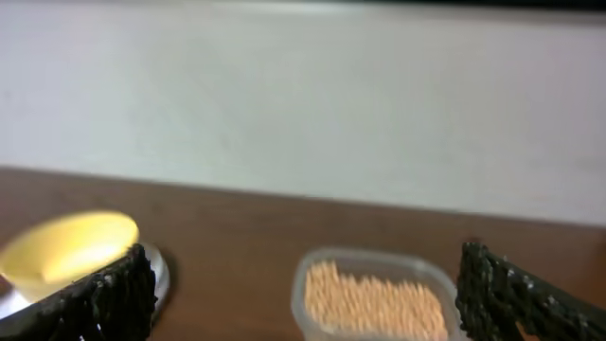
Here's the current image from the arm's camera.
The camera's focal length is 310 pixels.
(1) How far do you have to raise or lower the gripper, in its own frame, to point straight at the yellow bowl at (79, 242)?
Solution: The gripper's vertical error to the yellow bowl at (79, 242), expressed in its own frame, is 0.158 m down.
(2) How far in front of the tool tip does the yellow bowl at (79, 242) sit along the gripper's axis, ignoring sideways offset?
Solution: The approach-axis offset between the TCP and the yellow bowl is 0.220 m.
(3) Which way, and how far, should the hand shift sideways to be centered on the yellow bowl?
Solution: The sideways correction needed to align the end effector with the yellow bowl is 0.265 m to the left.
